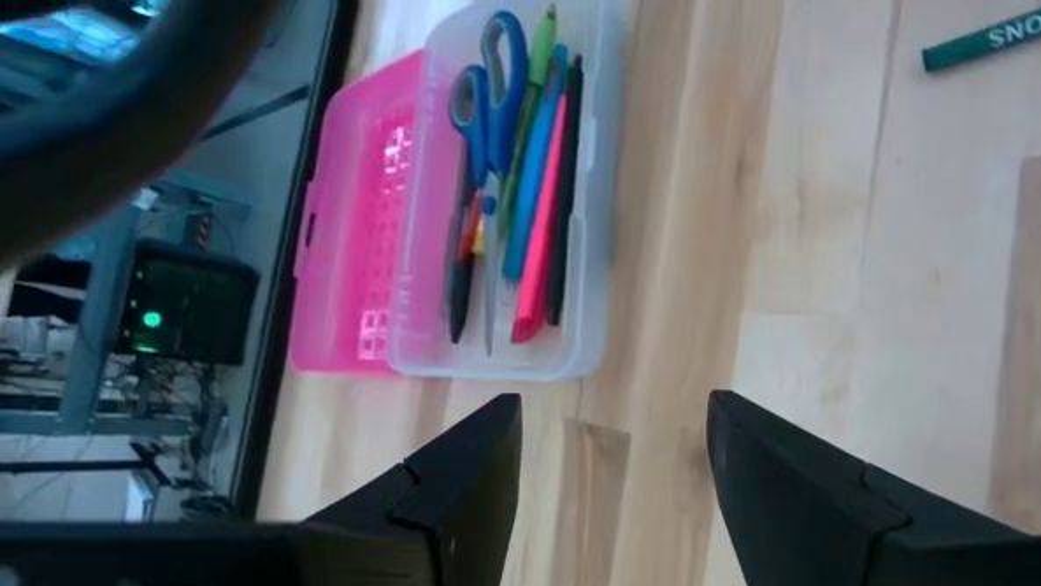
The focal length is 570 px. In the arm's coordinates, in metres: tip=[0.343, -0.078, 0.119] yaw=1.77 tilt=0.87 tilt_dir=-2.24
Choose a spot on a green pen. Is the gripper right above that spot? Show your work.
Green pen: pixel (1036, 25)
Going straight down, the gripper lands at: (809, 450)
Offset right in the picture ≈ 0.090 m
Offset up in the picture ≈ 0.132 m
Picture right, in the arm's axes = (cos(yaw), sin(yaw)) = (cos(1.77), sin(1.77)) = (-0.198, 0.980)
Picture up, in the arm's axes = (-sin(yaw), cos(yaw)) = (-0.980, -0.198)
Move = offset right · picture right + offset up · picture up = 0.090 · (-0.198, 0.980) + 0.132 · (-0.980, -0.198) = (-0.147, 0.062) m
New position = tip + move = (0.343, -0.078) + (-0.147, 0.062) = (0.196, -0.016) m
Length of the move = √((-0.147)² + 0.062²) = 0.160 m
Lined up (within 0.02 m)? 0.160 ≥ 0.02, so no
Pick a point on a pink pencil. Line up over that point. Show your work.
Pink pencil: pixel (532, 288)
Going straight down, the gripper lands at: (809, 450)
Offset right in the picture ≈ -0.122 m
Offset up in the picture ≈ 0.085 m
Picture right, in the arm's axes = (cos(yaw), sin(yaw)) = (cos(1.77), sin(1.77)) = (-0.198, 0.980)
Picture up, in the arm's axes = (-sin(yaw), cos(yaw)) = (-0.980, -0.198)
Move = offset right · picture right + offset up · picture up = -0.122 · (-0.198, 0.980) + 0.085 · (-0.980, -0.198) = (-0.059, -0.136) m
New position = tip + move = (0.343, -0.078) + (-0.059, -0.136) = (0.284, -0.214) m
Length of the move = √((-0.059)² + (-0.136)²) = 0.148 m
Already lined up (within 0.02 m)? 0.148 ≥ 0.02, so no
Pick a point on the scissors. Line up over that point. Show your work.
Scissors: pixel (485, 99)
Going straight down, the gripper lands at: (809, 450)
Offset right in the picture ≈ -0.144 m
Offset up in the picture ≈ 0.198 m
Picture right, in the arm's axes = (cos(yaw), sin(yaw)) = (cos(1.77), sin(1.77)) = (-0.198, 0.980)
Picture up, in the arm's axes = (-sin(yaw), cos(yaw)) = (-0.980, -0.198)
Move = offset right · picture right + offset up · picture up = -0.144 · (-0.198, 0.980) + 0.198 · (-0.980, -0.198) = (-0.166, -0.180) m
New position = tip + move = (0.343, -0.078) + (-0.166, -0.180) = (0.177, -0.258) m
Length of the move = √((-0.166)² + (-0.180)²) = 0.245 m
Already lined up (within 0.02 m)? 0.245 ≥ 0.02, so no
